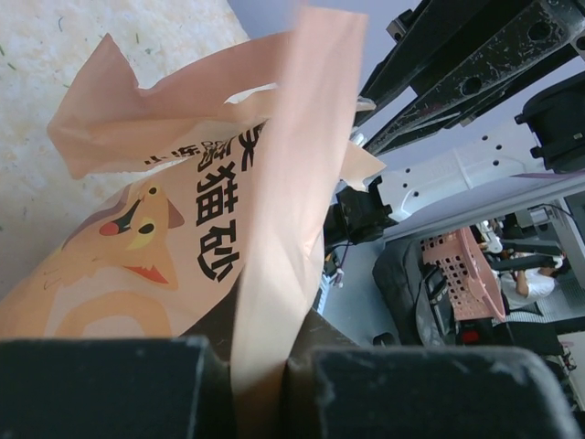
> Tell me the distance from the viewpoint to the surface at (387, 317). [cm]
80.8 cm
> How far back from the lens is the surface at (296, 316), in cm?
8.3 cm
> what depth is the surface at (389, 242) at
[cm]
96.9 cm
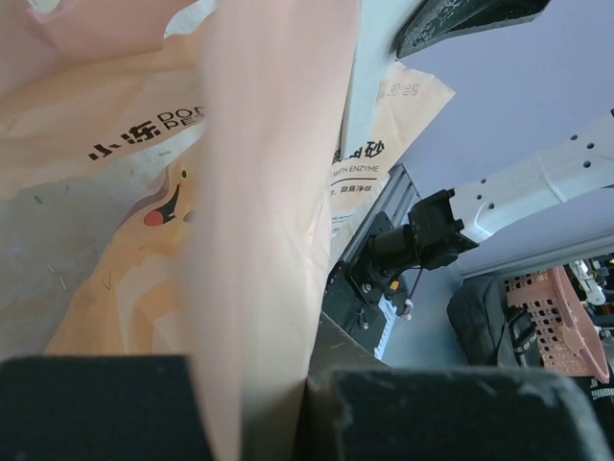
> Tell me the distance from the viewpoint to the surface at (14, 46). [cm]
13.7 cm
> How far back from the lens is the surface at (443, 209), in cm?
54.6 cm
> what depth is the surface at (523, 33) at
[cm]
70.7 cm
